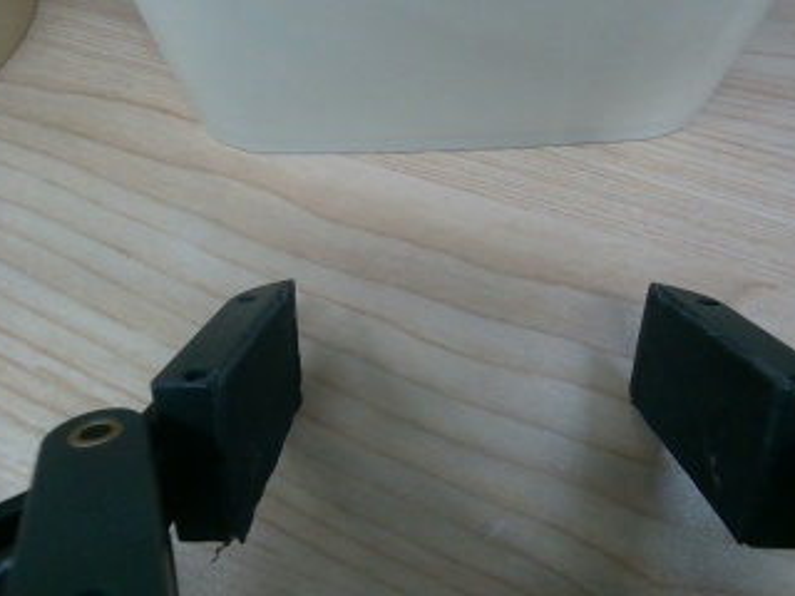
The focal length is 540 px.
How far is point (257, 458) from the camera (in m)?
0.074
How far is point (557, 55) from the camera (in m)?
0.100
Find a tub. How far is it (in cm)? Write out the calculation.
Position in the image: (445, 75)
Edge pixels: (177, 76), (721, 76)
Size in the image = 721 - 177 = 544 px
Real size: about 10.9 cm
Distance = focal length * real size / size in the image = 540 * 10.9 / 544 = 10.8 cm
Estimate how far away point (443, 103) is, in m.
0.111
